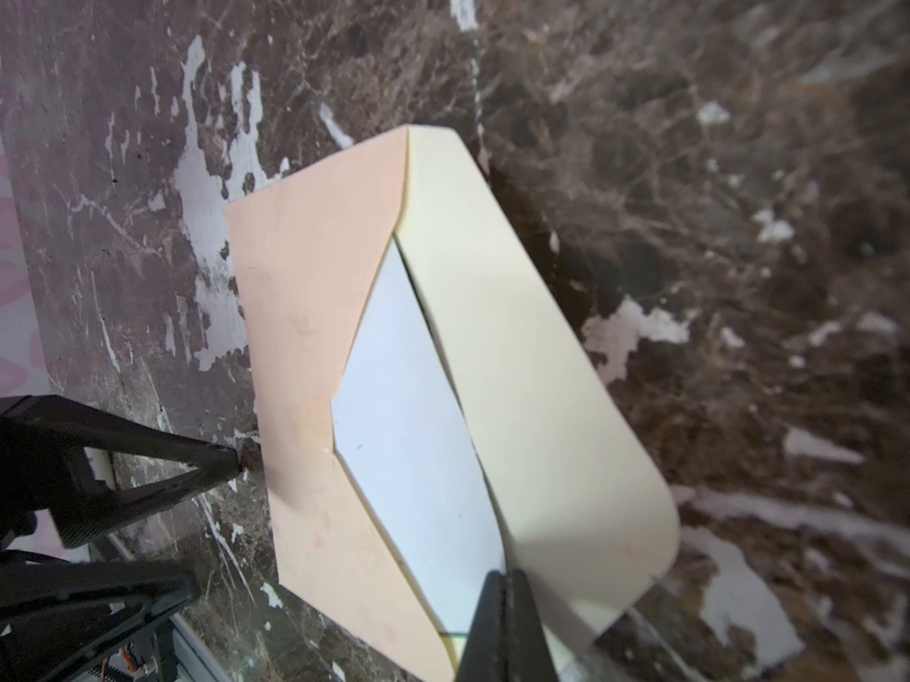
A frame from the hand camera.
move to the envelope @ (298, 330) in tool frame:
left by 73 mm, up by 28 mm and forward by 65 mm
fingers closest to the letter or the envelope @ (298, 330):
the letter
